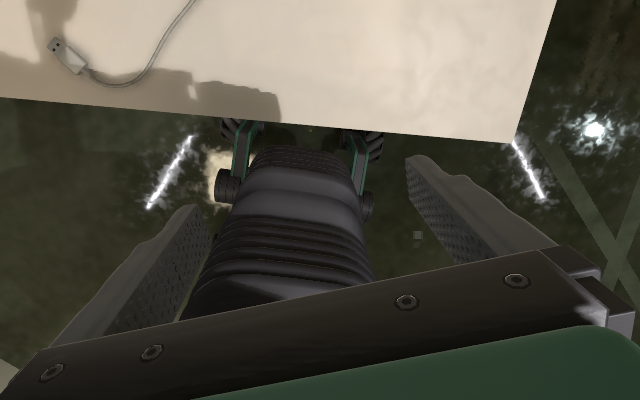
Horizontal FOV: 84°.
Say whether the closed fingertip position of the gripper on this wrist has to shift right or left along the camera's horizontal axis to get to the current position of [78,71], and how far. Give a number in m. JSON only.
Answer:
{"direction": "left", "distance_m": 0.205}

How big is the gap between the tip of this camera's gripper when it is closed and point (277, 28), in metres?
0.20

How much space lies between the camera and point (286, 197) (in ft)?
2.04

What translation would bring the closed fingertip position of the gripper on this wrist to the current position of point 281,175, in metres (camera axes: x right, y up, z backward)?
(-0.060, 0.044, -0.440)

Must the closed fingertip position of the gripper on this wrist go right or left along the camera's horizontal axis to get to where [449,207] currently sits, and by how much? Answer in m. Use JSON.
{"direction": "right", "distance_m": 0.053}

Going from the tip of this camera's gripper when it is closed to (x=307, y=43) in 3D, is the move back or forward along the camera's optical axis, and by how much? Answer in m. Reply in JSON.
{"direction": "forward", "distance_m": 0.133}

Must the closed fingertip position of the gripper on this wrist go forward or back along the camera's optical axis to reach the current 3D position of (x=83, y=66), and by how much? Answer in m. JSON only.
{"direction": "forward", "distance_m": 0.126}

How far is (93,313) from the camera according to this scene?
0.349 feet

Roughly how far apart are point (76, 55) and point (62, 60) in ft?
0.04

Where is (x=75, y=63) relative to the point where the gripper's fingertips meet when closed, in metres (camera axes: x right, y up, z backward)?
(-0.205, 0.120, -0.124)

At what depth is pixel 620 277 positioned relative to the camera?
139.8 cm

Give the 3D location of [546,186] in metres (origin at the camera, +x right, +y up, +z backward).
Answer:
(0.787, 0.047, -1.232)

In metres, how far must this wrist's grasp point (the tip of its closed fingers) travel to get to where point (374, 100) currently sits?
0.19

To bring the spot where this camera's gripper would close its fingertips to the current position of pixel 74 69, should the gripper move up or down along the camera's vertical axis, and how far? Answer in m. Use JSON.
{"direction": "up", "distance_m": 0.115}

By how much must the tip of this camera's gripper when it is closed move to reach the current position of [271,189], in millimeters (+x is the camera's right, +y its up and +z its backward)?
(-77, 19, -436)

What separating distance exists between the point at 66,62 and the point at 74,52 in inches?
0.45

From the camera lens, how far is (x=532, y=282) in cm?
6.5

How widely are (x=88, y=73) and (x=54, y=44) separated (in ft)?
0.11

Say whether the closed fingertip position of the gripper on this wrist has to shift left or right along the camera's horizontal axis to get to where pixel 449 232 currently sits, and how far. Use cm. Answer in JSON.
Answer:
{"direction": "right", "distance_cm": 5.5}

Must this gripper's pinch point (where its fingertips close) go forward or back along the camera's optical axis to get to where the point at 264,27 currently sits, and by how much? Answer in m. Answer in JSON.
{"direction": "forward", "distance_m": 0.126}
